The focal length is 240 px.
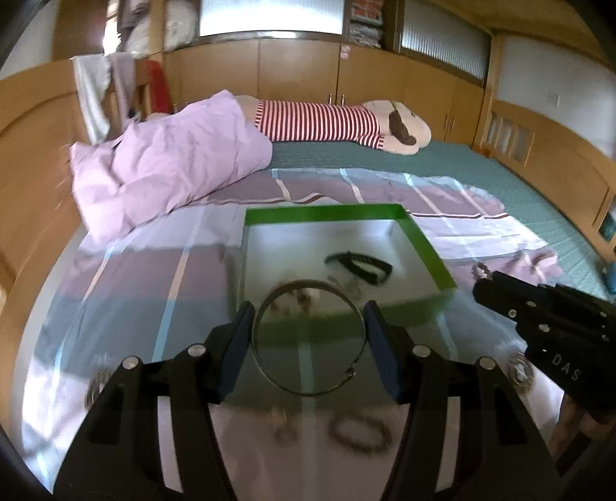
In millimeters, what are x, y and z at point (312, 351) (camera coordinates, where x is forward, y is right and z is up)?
(269, 5, -131)

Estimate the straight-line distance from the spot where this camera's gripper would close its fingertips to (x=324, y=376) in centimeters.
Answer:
16.7

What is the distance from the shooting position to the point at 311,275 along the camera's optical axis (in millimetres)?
363

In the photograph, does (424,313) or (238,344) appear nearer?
(238,344)

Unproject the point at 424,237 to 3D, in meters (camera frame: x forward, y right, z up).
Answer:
(0.335, 0.180, 0.010)

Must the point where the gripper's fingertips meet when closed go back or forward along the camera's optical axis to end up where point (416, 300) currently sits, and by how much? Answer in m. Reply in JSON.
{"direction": "forward", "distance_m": 0.118}

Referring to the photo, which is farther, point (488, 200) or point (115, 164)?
point (488, 200)

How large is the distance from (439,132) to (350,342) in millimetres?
1456

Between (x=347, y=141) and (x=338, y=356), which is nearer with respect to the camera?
(x=338, y=356)

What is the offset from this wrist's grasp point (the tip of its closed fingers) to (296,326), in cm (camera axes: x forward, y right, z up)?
(11.4, -1.2, -5.4)

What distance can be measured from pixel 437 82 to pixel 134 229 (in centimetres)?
156.5

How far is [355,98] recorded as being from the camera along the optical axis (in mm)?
1027

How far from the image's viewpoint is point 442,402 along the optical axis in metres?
0.046

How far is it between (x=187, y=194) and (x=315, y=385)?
45.3 cm

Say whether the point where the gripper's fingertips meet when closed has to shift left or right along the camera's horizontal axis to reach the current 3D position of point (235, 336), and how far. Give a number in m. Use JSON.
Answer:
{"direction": "left", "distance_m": 0.028}

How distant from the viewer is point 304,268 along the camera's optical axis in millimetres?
374

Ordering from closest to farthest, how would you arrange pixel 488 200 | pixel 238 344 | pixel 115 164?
pixel 238 344 < pixel 115 164 < pixel 488 200

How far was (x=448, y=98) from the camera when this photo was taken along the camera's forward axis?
1051mm

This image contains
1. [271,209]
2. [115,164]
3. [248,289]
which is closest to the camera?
[248,289]

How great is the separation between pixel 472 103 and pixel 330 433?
5.854 feet

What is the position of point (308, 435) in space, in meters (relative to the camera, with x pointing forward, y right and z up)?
(0.190, 0.000, -0.201)

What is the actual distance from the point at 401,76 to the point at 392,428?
4.599 feet

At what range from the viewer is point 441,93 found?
3.376 feet

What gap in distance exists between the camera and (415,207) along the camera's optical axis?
0.549 metres

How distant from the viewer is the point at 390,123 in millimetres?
860

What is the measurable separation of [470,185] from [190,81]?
126.1 cm

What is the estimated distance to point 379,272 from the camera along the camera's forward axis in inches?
14.34
